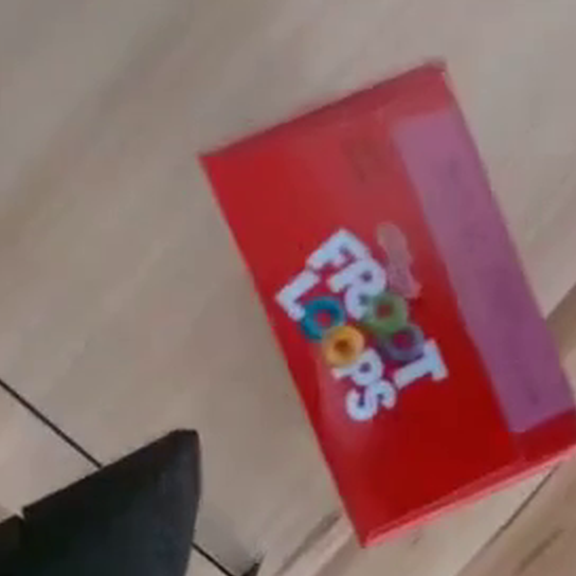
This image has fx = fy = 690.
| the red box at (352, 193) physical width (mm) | 41 |
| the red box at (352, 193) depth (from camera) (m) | 0.112 |
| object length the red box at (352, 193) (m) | 0.068 |
